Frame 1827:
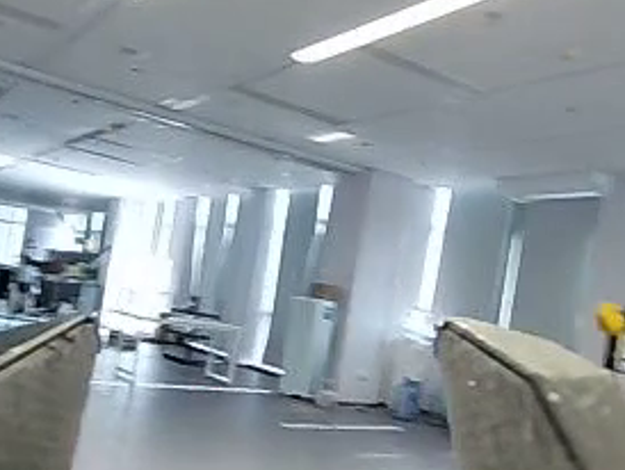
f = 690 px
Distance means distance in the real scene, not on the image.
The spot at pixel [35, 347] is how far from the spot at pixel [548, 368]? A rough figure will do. 56 mm
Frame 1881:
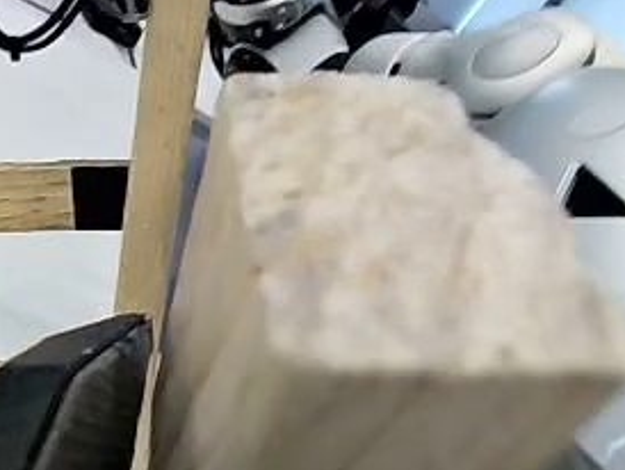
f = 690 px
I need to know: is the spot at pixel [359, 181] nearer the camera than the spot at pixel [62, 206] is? yes
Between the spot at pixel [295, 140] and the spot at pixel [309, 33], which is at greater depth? the spot at pixel [309, 33]
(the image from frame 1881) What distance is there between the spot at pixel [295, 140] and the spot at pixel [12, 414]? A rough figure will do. 38 mm
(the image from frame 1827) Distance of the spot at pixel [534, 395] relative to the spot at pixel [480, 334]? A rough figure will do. 17 mm
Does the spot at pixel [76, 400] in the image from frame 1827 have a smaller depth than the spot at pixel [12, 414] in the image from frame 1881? no
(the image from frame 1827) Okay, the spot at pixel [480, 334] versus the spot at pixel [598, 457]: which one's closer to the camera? the spot at pixel [598, 457]
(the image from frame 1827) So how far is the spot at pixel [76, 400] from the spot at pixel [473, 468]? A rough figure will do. 51 mm
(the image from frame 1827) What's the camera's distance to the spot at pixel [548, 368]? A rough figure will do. 70 mm
